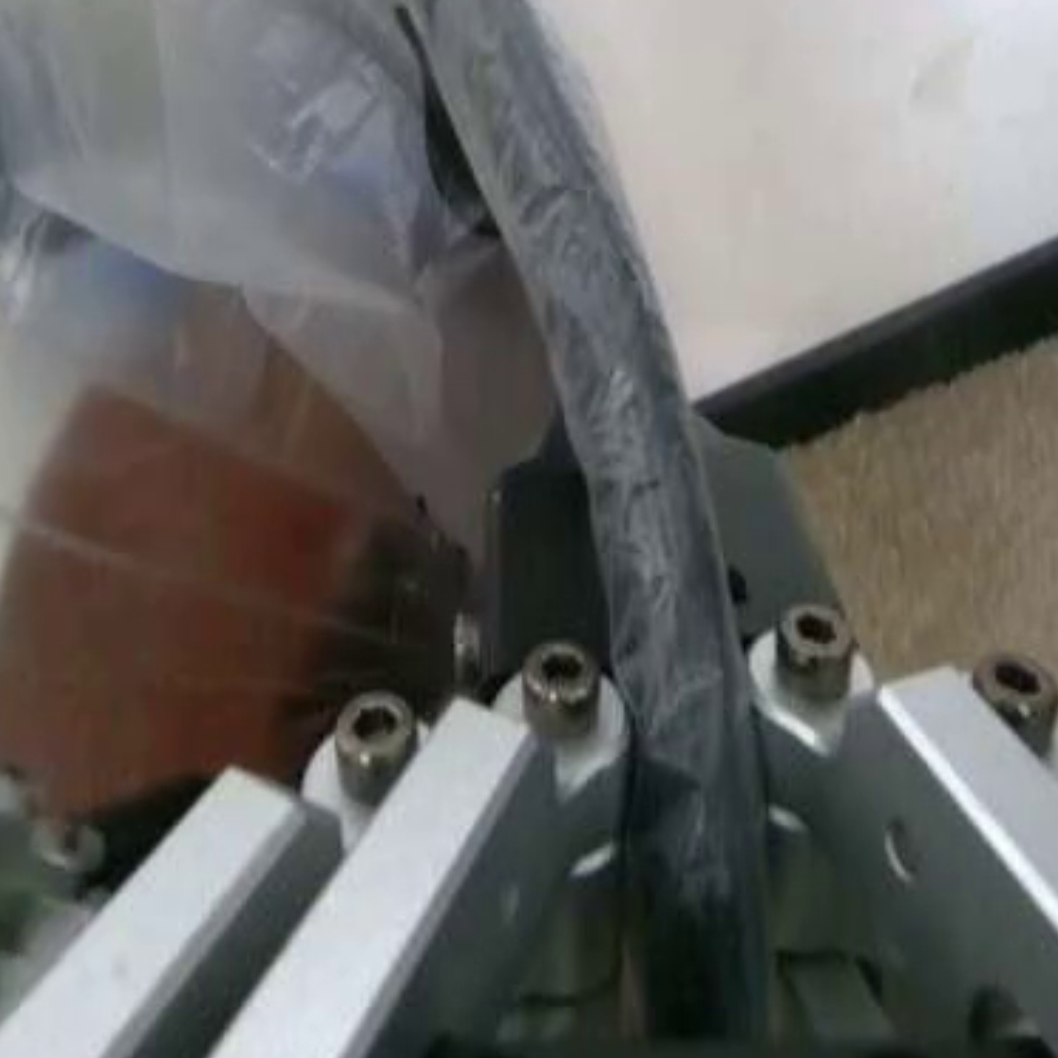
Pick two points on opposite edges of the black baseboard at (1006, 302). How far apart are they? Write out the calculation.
True size ≈ 4.6 cm
Endpoints: (990, 269), (1026, 343)
Size in the image = √((1026 - 990)² + (343 - 269)²) = 82 px
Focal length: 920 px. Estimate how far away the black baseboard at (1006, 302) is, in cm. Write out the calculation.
Distance = focal length × true size / size in the image = 920 × 4.6 / 82 = 51.6 cm
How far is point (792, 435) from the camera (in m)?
0.553
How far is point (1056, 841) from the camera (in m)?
0.066
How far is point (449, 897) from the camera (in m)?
0.066
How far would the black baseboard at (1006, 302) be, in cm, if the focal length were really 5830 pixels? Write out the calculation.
Distance = focal length × true size / size in the image = 5830 × 4.6 / 82 = 327.0 cm
